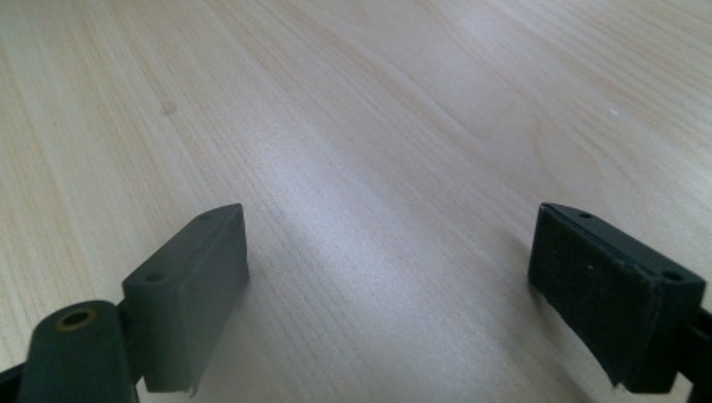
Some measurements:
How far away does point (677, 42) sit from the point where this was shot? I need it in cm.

About 14.8 centimetres.

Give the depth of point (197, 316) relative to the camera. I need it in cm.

About 6.7 centimetres.

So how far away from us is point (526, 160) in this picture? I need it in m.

About 0.121 metres.

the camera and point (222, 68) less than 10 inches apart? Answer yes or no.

Yes.

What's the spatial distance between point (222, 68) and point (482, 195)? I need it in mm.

About 110 millimetres.

